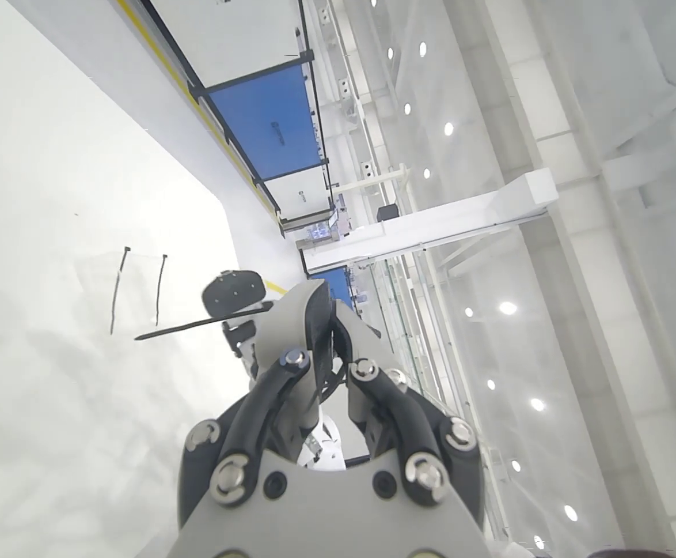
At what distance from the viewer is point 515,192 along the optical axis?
2.252 m

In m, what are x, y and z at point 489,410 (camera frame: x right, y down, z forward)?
(2.149, 1.849, 3.764)

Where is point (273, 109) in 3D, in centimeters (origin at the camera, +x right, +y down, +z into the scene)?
(-47.4, -124.9, 202.0)

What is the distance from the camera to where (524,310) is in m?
2.903

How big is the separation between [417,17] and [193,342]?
14.834 feet

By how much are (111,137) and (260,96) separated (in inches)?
74.86

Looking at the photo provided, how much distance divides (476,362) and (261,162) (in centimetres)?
378.3

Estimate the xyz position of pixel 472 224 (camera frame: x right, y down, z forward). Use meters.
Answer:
(1.228, -0.496, 2.545)

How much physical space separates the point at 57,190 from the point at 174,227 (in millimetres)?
204

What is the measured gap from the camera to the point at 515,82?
85.73 inches

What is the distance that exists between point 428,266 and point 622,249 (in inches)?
95.02

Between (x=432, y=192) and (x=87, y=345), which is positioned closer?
(x=87, y=345)

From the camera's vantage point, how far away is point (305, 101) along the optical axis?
200.8 centimetres

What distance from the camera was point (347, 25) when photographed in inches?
173.45

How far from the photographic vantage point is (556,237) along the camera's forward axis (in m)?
2.427

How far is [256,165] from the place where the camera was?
2516mm

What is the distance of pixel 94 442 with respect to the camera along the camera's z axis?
234 mm

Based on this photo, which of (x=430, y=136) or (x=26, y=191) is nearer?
(x=26, y=191)

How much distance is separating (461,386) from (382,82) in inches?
197.17

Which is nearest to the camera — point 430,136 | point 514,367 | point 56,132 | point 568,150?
point 56,132

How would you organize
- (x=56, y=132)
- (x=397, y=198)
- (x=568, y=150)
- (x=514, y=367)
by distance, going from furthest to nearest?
(x=397, y=198)
(x=514, y=367)
(x=568, y=150)
(x=56, y=132)

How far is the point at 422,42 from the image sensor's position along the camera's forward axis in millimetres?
3465
